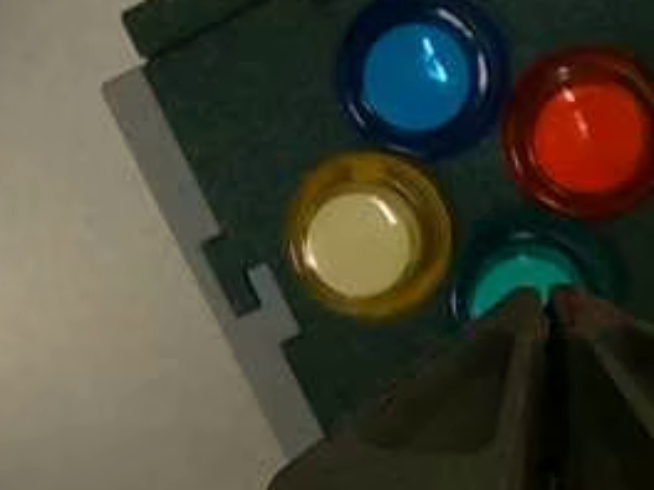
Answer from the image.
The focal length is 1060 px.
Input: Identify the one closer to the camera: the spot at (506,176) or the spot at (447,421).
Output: the spot at (447,421)
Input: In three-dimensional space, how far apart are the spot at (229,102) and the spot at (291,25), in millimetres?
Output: 20 millimeters
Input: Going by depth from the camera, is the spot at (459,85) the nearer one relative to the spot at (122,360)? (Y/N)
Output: Y
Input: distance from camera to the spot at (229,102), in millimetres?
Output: 208 millimeters
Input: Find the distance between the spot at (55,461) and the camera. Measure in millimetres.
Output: 337 millimeters
